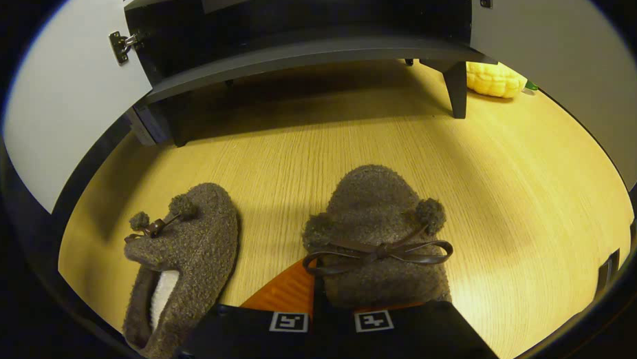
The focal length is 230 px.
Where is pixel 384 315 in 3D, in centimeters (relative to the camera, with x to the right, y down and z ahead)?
(2.5, 6.2, 6.9)

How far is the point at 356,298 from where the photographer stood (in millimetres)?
93

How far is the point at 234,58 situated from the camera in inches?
9.79

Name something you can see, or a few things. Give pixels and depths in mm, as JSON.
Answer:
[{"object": "shoe cabinet", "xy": [299, 53], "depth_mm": 212}, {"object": "yellow corn-shaped toy", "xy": [492, 78], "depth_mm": 261}]

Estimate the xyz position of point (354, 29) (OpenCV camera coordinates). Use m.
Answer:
(0.060, -0.290, 0.291)

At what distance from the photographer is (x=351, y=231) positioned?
0.127 meters

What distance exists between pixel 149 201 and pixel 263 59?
11.09 inches

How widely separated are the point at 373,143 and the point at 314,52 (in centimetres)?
14.6

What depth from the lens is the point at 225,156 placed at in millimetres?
297

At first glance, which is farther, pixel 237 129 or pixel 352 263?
pixel 237 129

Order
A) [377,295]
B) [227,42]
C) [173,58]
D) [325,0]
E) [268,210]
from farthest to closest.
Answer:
[227,42]
[325,0]
[173,58]
[268,210]
[377,295]

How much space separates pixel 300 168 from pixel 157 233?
0.577 feet

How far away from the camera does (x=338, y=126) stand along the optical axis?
30.1cm

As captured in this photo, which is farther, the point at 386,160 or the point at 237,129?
the point at 237,129

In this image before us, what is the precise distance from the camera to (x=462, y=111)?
0.860 feet

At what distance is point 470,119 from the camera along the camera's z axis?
0.883 feet

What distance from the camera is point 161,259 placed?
126 mm

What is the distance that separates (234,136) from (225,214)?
18.3 centimetres
